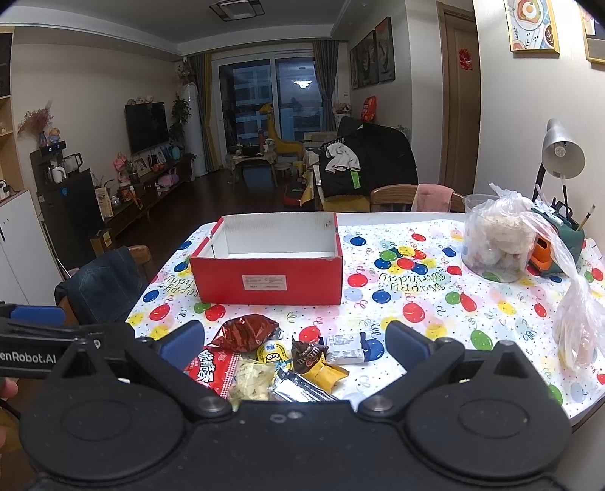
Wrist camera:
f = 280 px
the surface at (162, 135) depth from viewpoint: 3.79m
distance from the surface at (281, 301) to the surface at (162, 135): 4.37m
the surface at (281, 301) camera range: 0.53m
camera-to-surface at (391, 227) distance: 0.81m
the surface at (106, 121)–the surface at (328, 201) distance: 2.77m
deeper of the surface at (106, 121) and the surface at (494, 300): the surface at (106, 121)
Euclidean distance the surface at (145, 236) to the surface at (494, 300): 2.98m
